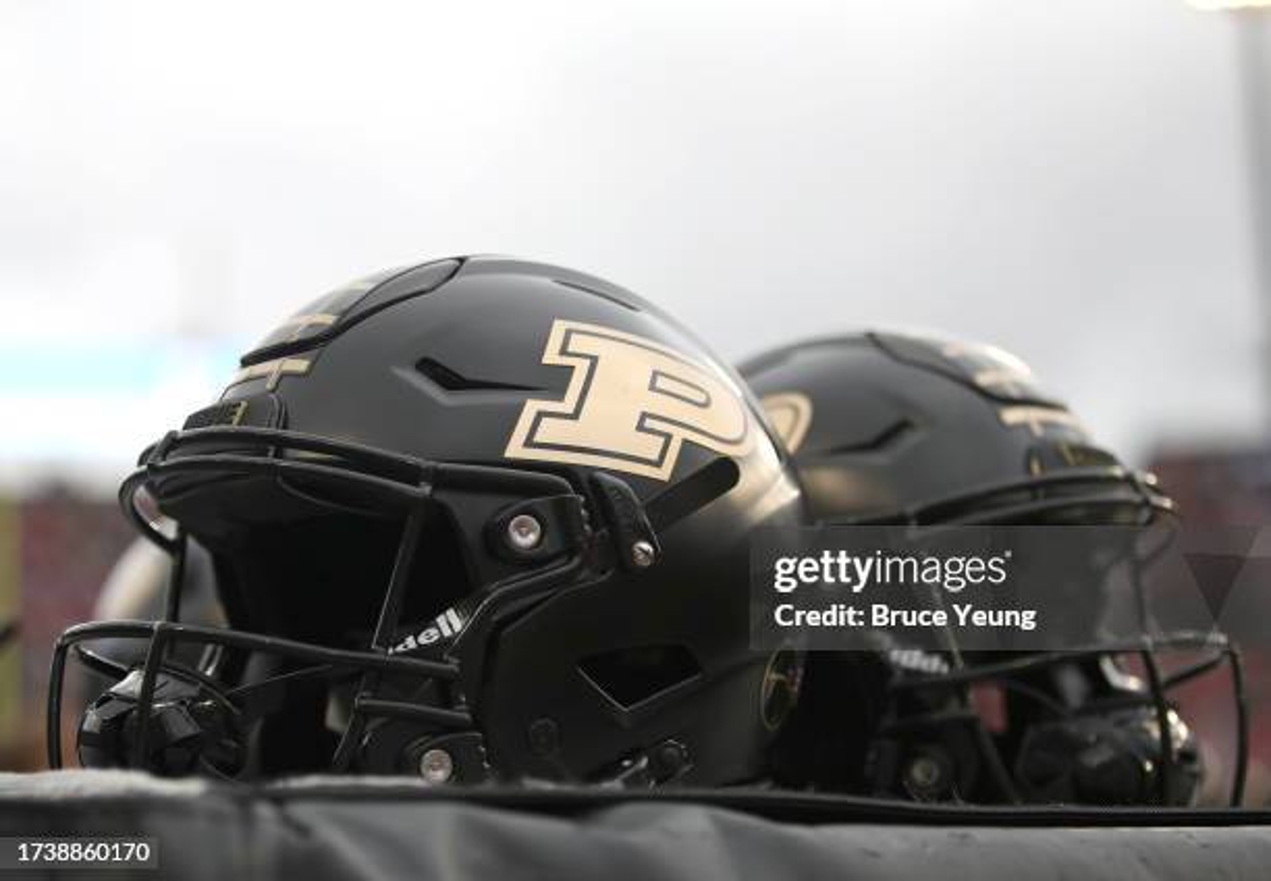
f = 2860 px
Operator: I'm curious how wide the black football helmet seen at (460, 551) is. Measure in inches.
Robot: 8.2 inches
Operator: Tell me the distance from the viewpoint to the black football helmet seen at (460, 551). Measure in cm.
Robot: 114.2 centimeters
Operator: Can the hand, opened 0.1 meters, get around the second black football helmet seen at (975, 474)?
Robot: nope
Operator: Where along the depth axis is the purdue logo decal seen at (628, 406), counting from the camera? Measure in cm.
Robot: 117.5 centimeters
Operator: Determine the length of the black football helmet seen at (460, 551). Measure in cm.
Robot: 30.5 centimeters
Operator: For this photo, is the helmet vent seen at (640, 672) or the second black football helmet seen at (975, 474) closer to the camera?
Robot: the helmet vent
